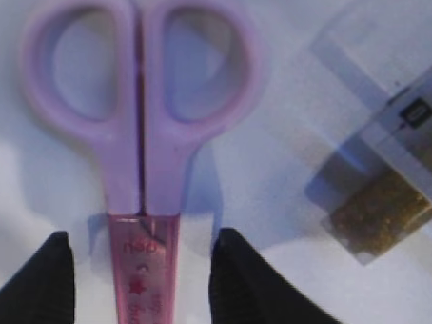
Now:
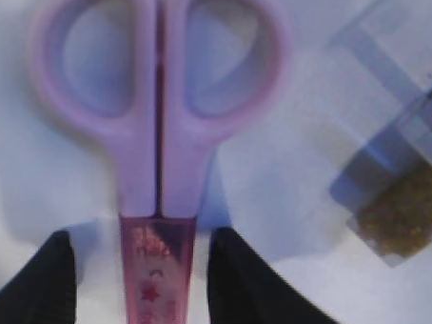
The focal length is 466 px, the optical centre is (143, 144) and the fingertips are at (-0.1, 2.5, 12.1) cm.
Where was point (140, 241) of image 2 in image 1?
[127, 238]
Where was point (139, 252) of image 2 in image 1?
[126, 248]
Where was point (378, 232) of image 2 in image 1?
[350, 232]
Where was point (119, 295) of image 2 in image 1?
[111, 289]
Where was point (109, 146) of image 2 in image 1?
[96, 148]
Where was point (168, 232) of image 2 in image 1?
[152, 230]
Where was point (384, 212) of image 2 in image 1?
[355, 212]
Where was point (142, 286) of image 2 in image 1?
[129, 280]
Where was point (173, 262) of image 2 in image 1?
[158, 257]
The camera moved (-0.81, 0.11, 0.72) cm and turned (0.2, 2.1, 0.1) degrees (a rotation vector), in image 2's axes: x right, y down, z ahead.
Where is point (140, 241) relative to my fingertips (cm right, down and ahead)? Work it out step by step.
Match in image 1: (127, 238)
Lens distortion: small
With the camera's turn undone = (127, 238) rotated by (-0.2, -2.1, -0.1) degrees = (110, 240)
Shift in x = 110 - 140 = -30 px
Pixels from centre = 110 - 143 = -33 px
Depth = (focal length * move right - pixels from centre * move ahead) / shift = (466 * (-0.81) - (-33) * 0.72) / (-30) = (-377.46 - (-23.76)) / (-30) = -353.7 / (-30) = 11.8 cm
Right of the camera = (x - centre x) * depth / focal length = (140 - 143) * 11.8 / 466 = -0.1 cm
Down from the camera = (y - centre y) * depth / focal length = (241 - 144) * 11.8 / 466 = 2.5 cm
From the fingertips = (right, down, depth) - fingertips = (-0.1, 2.5, 11.8) - (-0.1, 2.5, 12.1) = (0.0, 0.0, -0.3) cm
Between the fingers? yes
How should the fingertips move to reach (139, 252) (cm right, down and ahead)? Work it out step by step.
Match in image 1: (126, 248)
Lens distortion: small
With the camera's turn undone = (126, 248) rotated by (-0.2, -2.1, -0.1) degrees = (109, 250)
Shift in x = 109 - 139 = -30 px
Pixels from centre = 109 - 143 = -34 px
Depth = (focal length * move right - pixels from centre * move ahead) / shift = (466 * (-0.81) - (-34) * 0.72) / (-30) = (-377.46 - (-24.48)) / (-30) = -352.98 / (-30) = 11.8 cm
Right of the camera = (x - centre x) * depth / focal length = (139 - 143) * 11.8 / 466 = -0.1 cm
Down from the camera = (y - centre y) * depth / focal length = (252 - 144) * 11.8 / 466 = 2.7 cm
From the fingertips = (right, down, depth) - fingertips = (-0.1, 2.7, 11.8) - (-0.1, 2.5, 12.1) = (0.0, 0.2, -0.3) cm
Between the fingers? yes
